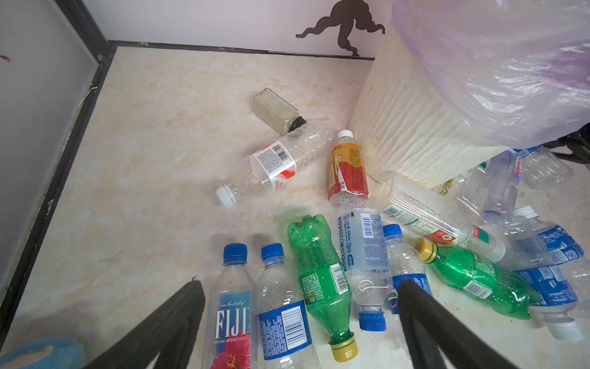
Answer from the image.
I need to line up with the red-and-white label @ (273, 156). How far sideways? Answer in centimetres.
left: 3.6
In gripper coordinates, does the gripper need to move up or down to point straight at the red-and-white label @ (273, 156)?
down
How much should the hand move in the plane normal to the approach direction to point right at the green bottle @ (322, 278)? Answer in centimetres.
right: 3.0, down: 12.6
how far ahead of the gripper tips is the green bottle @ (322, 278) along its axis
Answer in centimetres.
10.8
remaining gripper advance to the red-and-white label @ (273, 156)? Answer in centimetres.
22.8
